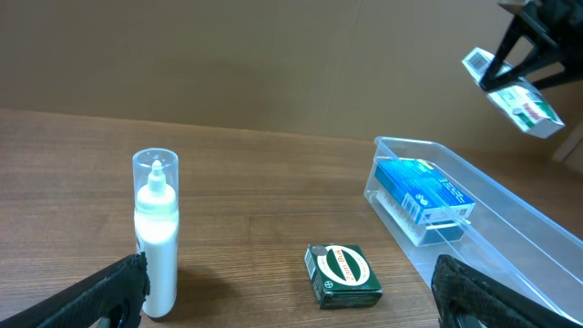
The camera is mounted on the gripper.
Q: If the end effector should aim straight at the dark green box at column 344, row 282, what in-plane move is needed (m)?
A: 0.051 metres to the right and 0.156 metres down
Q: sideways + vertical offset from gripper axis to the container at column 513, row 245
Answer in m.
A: 0.277 metres to the right and 0.180 metres down
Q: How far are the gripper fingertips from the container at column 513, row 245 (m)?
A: 0.395 metres
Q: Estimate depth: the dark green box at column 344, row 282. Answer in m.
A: 0.286 metres
